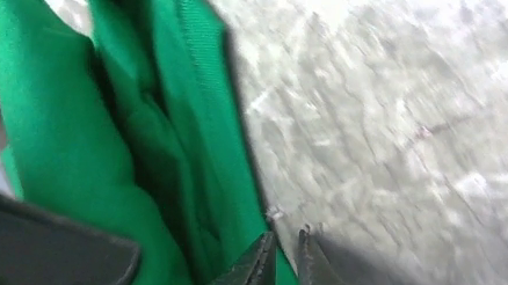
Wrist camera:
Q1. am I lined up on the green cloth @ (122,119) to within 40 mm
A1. no

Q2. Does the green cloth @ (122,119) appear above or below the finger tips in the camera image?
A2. above

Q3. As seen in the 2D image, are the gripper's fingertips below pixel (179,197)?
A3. yes

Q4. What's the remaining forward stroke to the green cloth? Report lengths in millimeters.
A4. 45

